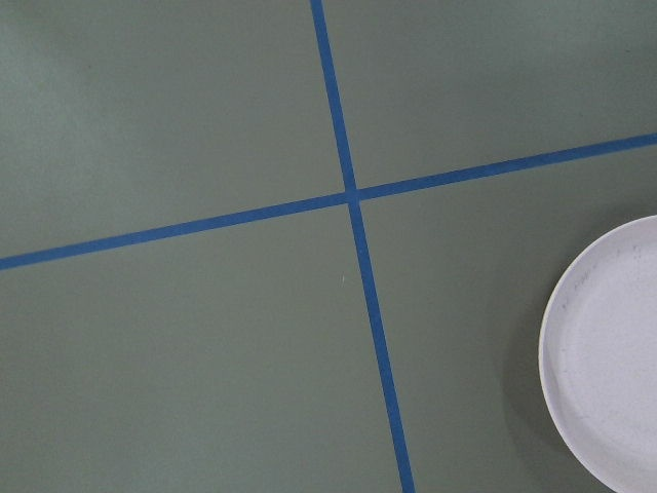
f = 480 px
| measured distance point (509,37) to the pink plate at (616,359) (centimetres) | 28.8 |
